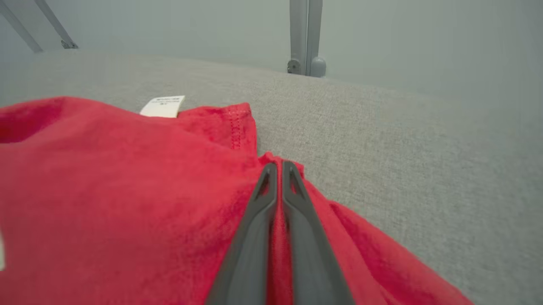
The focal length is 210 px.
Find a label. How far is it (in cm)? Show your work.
Pixel: (163, 106)
Edge pixels: (144, 106), (179, 106)
Size in the image = 179 - 144 = 35 px
Real size ≈ 2.8 cm
Distance from the camera = focal length · real size / size in the image = 210 · 2.8 / 35 = 16.8 cm
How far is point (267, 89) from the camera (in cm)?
22.6
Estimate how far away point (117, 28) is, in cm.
70.2
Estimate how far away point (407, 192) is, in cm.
12.9
